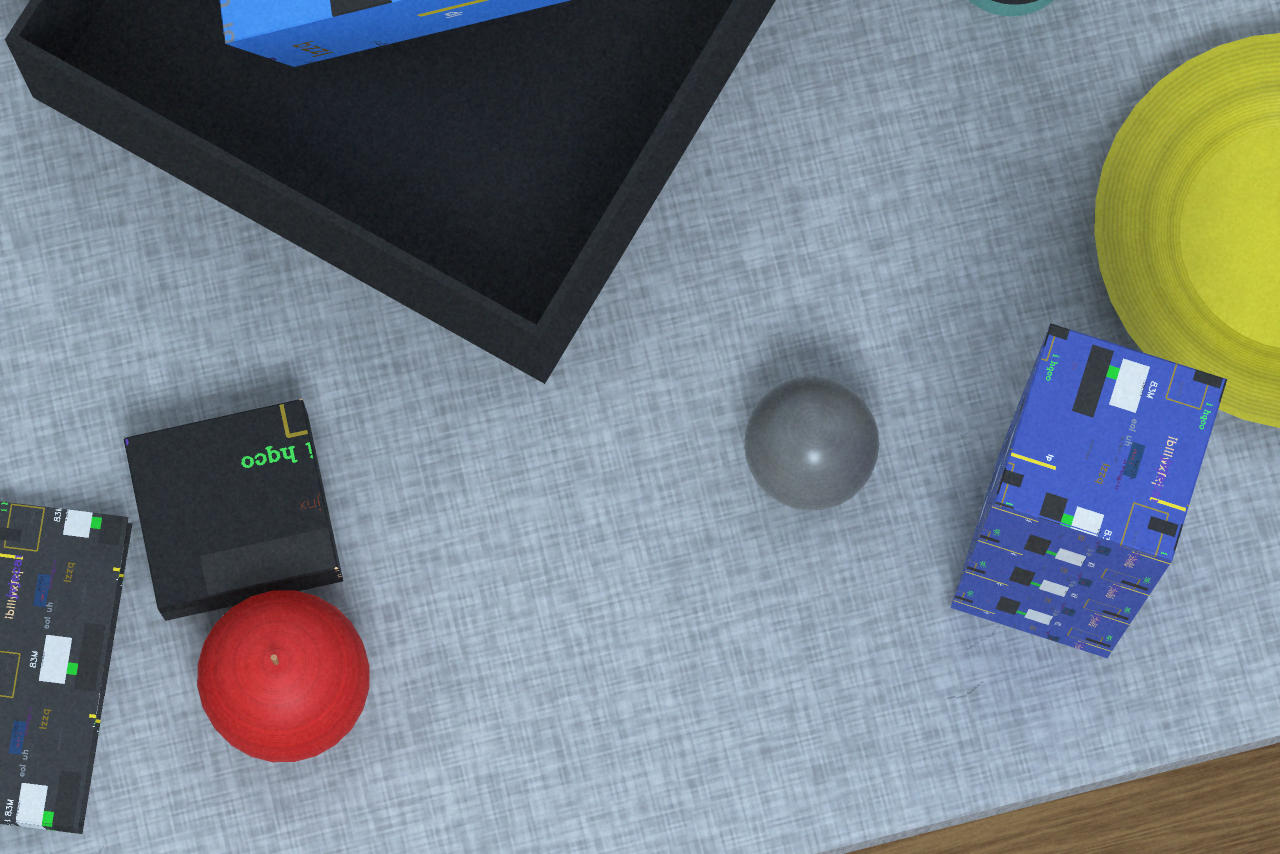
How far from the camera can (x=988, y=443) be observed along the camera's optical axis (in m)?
1.611

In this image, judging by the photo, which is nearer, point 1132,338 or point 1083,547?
point 1083,547

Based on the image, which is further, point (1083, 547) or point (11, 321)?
point (11, 321)

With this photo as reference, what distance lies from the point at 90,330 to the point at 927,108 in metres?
0.377

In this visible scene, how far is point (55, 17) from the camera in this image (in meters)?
1.608

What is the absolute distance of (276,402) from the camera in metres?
1.616

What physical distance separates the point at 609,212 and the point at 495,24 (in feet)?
0.459

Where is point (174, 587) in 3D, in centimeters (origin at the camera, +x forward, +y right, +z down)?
(156.7, -19.4, 6.7)

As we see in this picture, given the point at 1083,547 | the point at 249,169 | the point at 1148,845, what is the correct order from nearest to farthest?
the point at 1083,547
the point at 249,169
the point at 1148,845

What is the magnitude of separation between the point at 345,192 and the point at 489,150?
65mm

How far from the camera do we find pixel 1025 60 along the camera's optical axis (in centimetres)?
165.3

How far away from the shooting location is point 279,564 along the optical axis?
1.570 metres

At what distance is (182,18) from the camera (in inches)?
65.14

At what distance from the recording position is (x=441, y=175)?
5.371 feet

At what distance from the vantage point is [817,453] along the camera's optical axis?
155.4 centimetres

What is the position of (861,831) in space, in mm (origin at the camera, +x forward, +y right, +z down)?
(1571, 93, 169)

